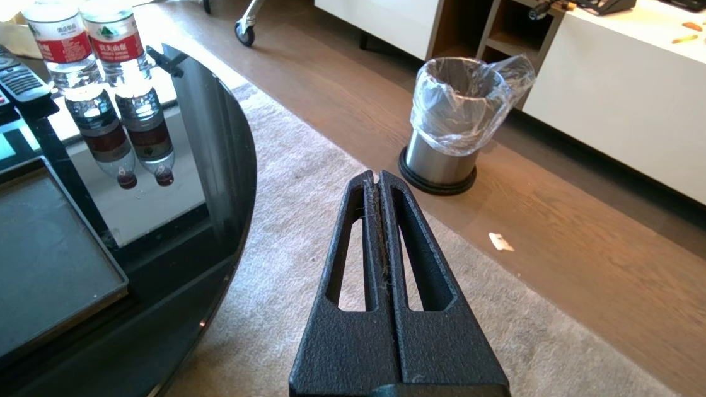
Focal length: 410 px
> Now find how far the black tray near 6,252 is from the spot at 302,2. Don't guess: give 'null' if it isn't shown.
190.6 cm.
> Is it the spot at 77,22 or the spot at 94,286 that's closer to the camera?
The spot at 94,286.
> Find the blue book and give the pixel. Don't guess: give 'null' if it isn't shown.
null
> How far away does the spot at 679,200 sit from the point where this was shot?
120.9 cm.
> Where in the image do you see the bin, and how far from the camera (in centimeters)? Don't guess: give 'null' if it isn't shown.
448,132, 98.5 cm
